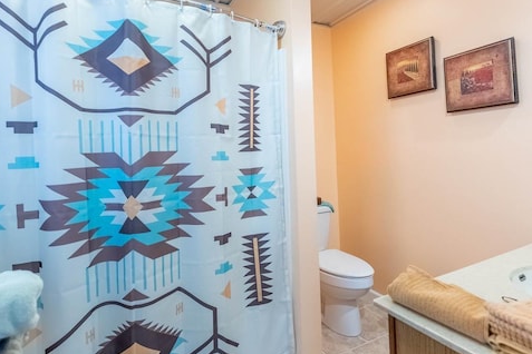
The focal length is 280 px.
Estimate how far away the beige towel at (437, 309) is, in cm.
71.0
